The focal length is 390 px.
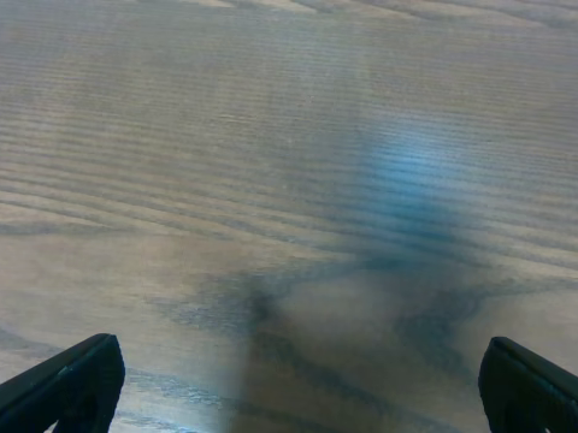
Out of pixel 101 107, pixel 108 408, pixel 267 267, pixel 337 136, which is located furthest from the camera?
pixel 101 107

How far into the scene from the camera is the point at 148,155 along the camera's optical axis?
233mm

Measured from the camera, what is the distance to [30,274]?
0.672ft

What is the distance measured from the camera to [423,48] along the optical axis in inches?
10.16

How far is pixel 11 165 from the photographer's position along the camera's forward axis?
0.235m

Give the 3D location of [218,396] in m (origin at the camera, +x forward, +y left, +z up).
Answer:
(0.175, 0.032, -0.081)

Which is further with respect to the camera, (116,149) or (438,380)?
(116,149)

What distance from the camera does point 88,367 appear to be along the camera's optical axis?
0.270ft

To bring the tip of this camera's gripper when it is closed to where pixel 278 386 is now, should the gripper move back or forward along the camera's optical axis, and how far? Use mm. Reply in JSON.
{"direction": "forward", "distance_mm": 80}

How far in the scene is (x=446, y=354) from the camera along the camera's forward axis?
0.177m

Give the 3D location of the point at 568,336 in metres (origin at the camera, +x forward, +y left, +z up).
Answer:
(0.176, -0.130, -0.056)

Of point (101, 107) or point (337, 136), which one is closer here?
point (337, 136)

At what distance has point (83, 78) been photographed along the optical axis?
0.864 feet

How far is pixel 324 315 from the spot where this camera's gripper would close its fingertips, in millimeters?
95

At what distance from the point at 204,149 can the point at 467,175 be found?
15.2 centimetres

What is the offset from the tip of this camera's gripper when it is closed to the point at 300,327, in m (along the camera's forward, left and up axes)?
(0.090, -0.004, -0.019)

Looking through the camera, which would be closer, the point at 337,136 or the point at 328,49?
the point at 337,136

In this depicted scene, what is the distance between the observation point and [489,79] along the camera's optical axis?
0.244 metres

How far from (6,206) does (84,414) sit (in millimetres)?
189

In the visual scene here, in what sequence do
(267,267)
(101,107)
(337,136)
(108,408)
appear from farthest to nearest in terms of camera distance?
(101,107), (337,136), (267,267), (108,408)

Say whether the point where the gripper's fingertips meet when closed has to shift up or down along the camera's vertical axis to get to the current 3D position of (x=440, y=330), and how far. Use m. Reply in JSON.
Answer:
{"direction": "down", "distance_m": 0.019}

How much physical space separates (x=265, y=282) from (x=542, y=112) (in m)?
0.194

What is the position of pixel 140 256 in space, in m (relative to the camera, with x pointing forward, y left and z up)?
(0.206, 0.078, -0.021)

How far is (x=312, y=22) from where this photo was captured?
0.901 ft

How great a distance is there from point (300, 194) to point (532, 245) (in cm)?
12.3

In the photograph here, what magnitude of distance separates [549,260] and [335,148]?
126 millimetres

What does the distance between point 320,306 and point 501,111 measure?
0.531ft
